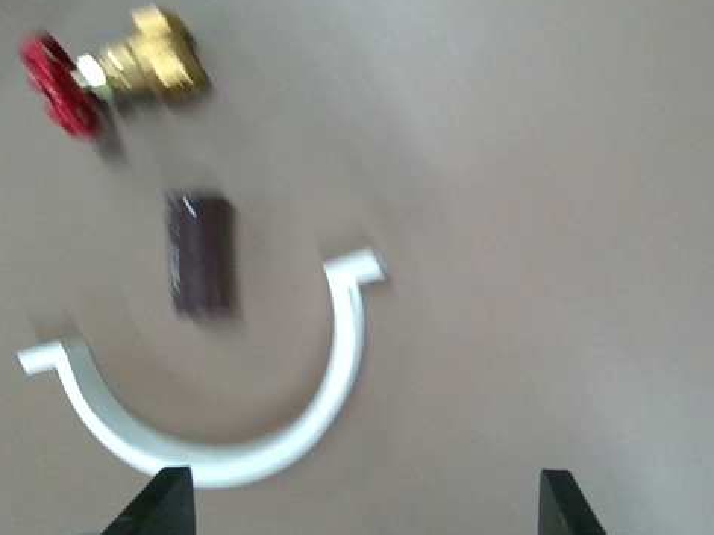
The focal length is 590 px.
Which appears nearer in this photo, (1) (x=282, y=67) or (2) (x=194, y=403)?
(1) (x=282, y=67)

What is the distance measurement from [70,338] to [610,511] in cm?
30.9

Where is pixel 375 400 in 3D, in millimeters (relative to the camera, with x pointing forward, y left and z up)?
(312, -10, -71)

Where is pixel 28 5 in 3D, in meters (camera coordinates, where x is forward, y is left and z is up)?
(0.331, 0.176, 0.141)

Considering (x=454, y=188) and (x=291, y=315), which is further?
(x=291, y=315)

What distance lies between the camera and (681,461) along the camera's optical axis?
28.6cm

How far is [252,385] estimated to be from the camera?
0.32 metres

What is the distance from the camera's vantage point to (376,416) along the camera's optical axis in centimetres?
31.3

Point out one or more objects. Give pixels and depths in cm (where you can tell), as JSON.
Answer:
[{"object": "white plastic half-ring", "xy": [235, 466]}, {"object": "dark cylindrical electrolytic capacitor", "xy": [199, 255], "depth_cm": 30.0}]

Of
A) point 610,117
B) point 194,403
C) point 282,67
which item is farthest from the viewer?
point 194,403

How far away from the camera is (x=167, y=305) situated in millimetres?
329

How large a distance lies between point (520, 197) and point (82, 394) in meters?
0.25

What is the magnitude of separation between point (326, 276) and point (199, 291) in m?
0.06

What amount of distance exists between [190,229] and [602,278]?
0.682 feet

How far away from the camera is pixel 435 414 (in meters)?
0.31

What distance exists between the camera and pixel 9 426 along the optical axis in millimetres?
352

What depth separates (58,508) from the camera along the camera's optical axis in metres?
0.35

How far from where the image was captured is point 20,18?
1.089 feet
